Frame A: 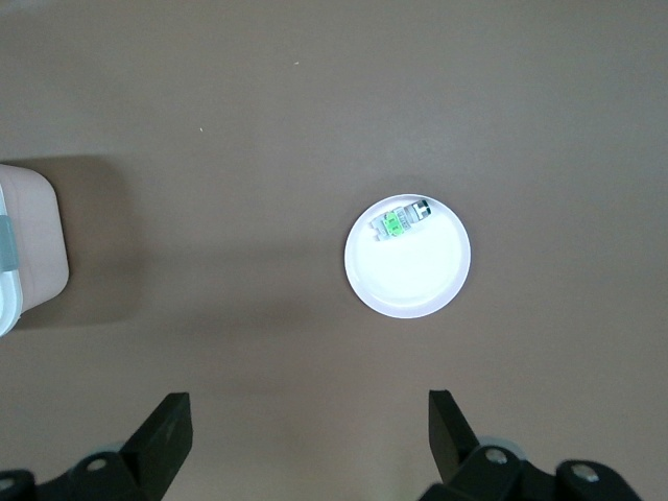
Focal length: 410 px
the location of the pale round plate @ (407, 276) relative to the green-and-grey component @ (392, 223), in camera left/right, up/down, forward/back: 2.8 centimetres right, 7.6 centimetres down and 3.9 centimetres forward
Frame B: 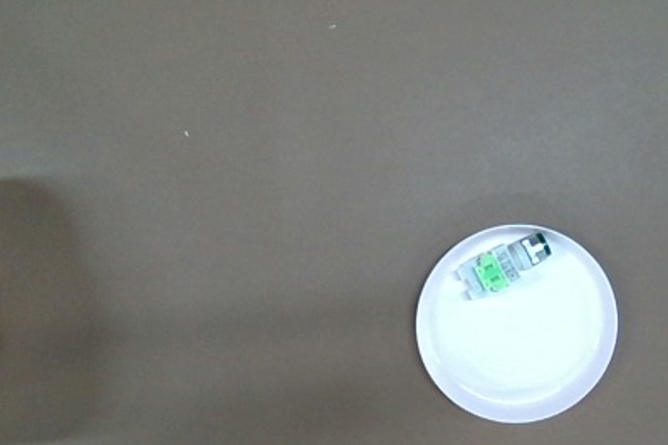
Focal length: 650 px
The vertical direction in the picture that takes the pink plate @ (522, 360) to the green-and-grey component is up.
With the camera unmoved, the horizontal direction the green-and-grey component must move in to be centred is left.
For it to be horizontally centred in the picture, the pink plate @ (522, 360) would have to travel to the left.
